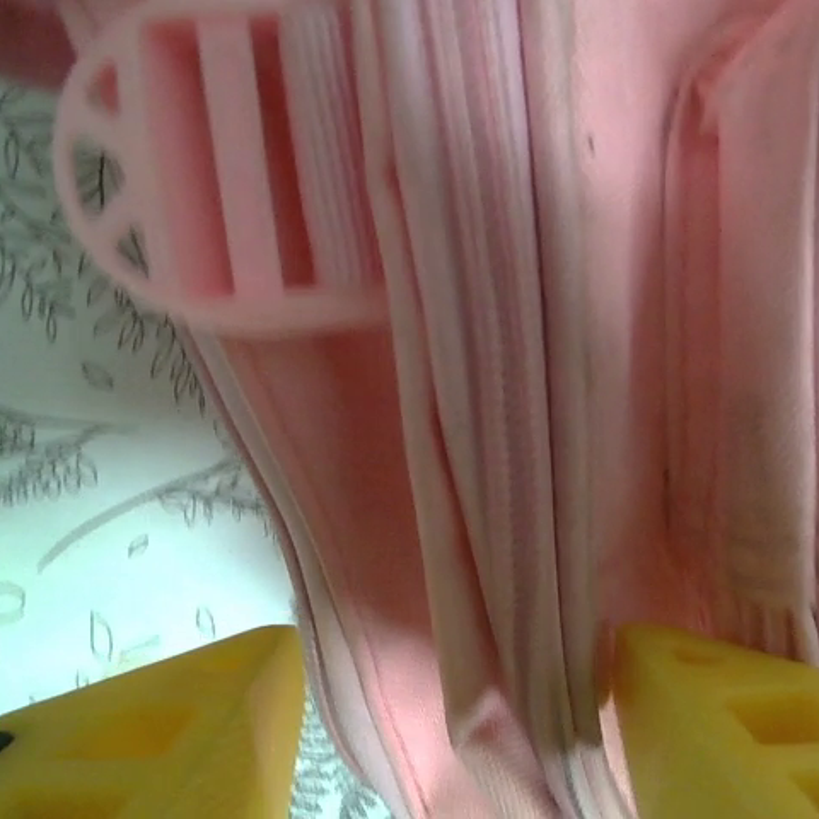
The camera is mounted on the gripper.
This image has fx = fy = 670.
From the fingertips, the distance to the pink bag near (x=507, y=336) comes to 4.7 centimeters.
